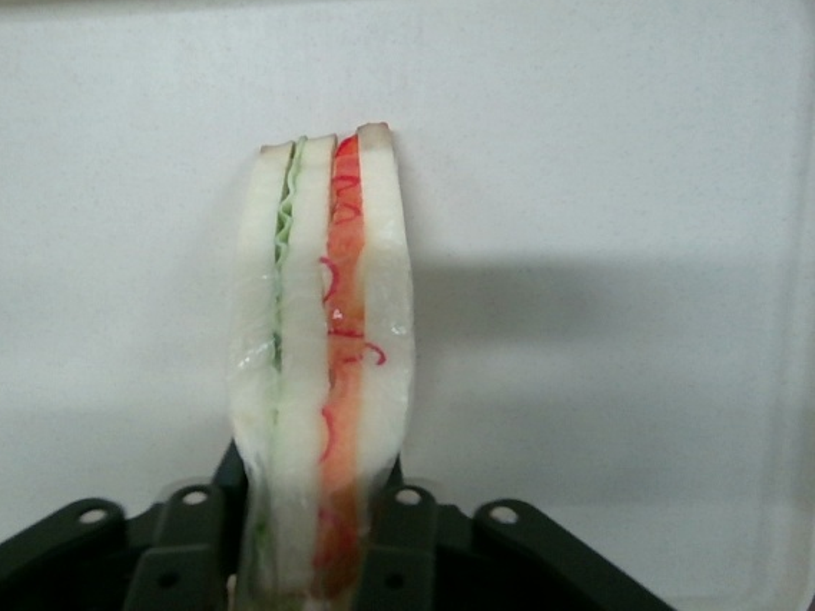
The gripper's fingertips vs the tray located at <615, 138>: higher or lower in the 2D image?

lower

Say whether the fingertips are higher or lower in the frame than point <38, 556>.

higher

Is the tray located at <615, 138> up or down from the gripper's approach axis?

up

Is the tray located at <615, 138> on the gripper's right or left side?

right

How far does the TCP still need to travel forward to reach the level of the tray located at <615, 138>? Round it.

5 centimetres

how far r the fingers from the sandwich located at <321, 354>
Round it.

4 centimetres

